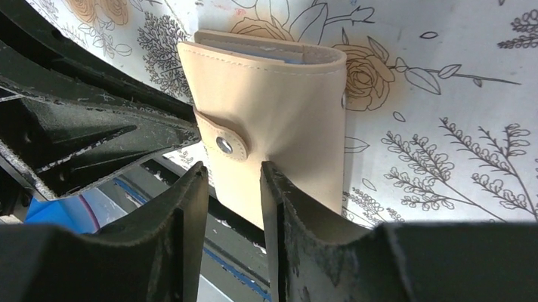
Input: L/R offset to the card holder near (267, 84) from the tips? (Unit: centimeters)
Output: About 1.2 centimeters right.
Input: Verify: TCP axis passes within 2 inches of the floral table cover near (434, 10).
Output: no
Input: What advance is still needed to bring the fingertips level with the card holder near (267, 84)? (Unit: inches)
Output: 0.3 inches forward.
